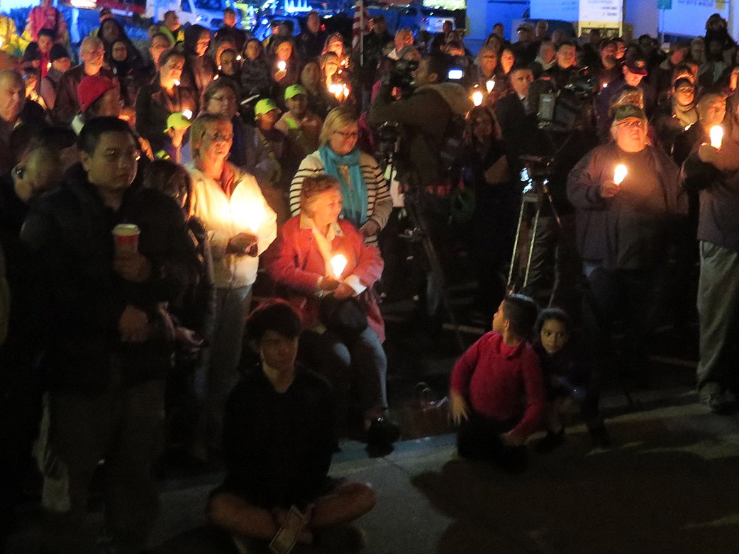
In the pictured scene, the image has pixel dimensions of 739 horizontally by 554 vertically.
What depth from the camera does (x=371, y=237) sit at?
21.7 ft

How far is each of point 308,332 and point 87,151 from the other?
1.93 m

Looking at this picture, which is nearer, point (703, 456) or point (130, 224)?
point (130, 224)

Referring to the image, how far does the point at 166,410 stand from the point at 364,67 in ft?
28.5

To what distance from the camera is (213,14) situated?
30060 millimetres

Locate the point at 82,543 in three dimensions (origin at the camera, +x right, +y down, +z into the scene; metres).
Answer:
(-1.09, 1.01, 4.63)

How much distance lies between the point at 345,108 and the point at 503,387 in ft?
6.87

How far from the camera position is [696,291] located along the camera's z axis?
27.9ft

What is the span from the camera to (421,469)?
5.89 m

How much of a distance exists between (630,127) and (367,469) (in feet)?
8.78

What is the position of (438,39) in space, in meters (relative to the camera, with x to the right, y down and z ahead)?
(0.88, -3.04, 14.53)

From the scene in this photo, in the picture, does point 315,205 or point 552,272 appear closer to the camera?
point 315,205

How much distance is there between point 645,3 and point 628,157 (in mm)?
40942

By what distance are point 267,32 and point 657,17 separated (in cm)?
2460

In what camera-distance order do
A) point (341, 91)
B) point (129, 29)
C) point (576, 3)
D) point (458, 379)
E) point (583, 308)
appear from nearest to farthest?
point (458, 379) → point (583, 308) → point (341, 91) → point (129, 29) → point (576, 3)

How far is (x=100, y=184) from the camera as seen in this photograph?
4.53 m

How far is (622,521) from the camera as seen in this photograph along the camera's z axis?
17.4 feet

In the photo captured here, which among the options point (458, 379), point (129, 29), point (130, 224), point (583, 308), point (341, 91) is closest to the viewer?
point (130, 224)

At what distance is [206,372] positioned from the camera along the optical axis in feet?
20.2

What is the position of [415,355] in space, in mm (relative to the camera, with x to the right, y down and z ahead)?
(324, 536, 7968)

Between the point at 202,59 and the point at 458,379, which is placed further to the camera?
the point at 202,59

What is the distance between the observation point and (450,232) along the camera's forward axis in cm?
904

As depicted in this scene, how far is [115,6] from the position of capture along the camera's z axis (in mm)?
35166
